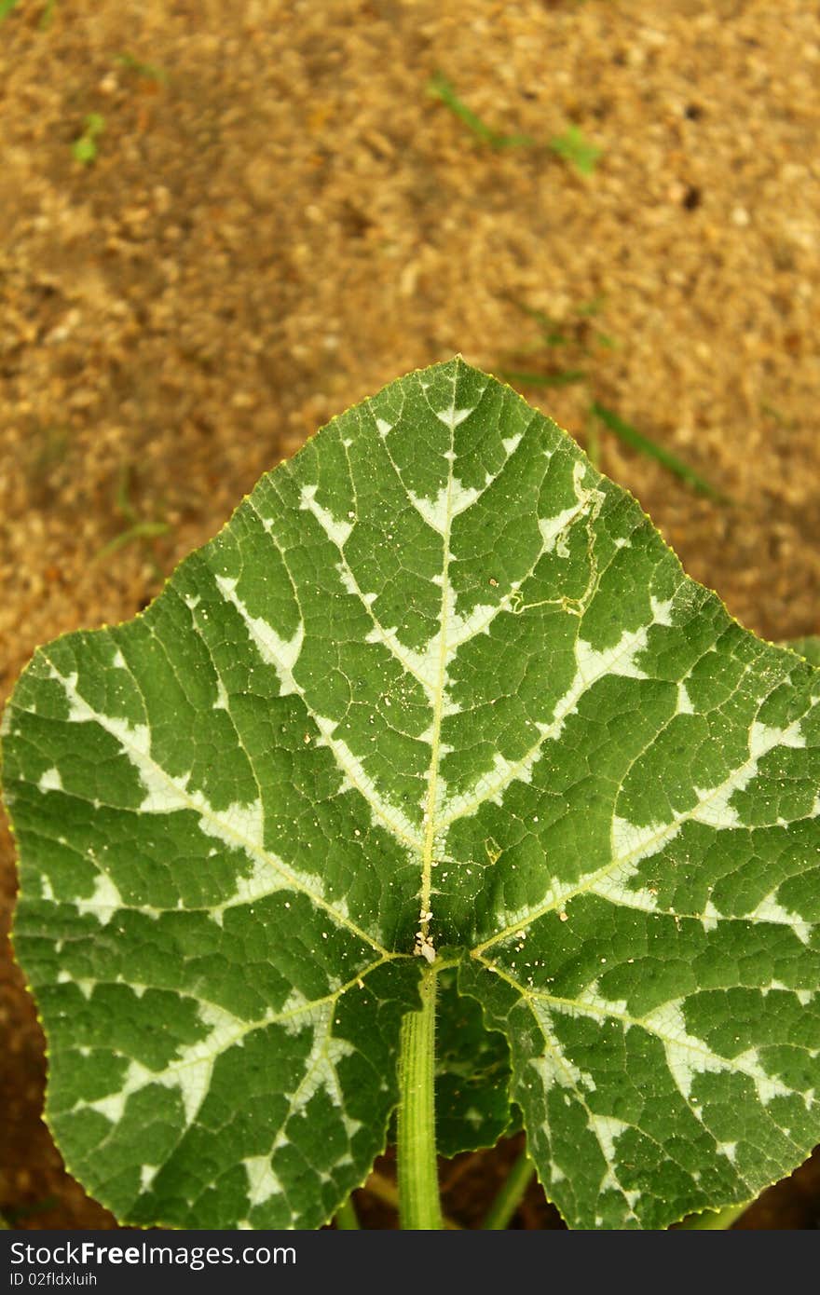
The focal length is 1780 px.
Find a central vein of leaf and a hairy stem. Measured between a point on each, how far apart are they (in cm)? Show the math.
Central vein of leaf: at (438, 710), depth: about 38.8 cm
Hairy stem: at (418, 1114), depth: about 39.7 cm
Gap across the image: about 9.0 cm
Depth gap = 39.7 - 38.8 = 0.9 cm
Total distance = sqrt(gap across the image^2 + depth gap^2) = sqrt(9.0^2 + 0.9^2) = 9.0 cm
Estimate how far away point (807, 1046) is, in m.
0.388
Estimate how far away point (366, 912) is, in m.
0.388
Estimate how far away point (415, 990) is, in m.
0.388
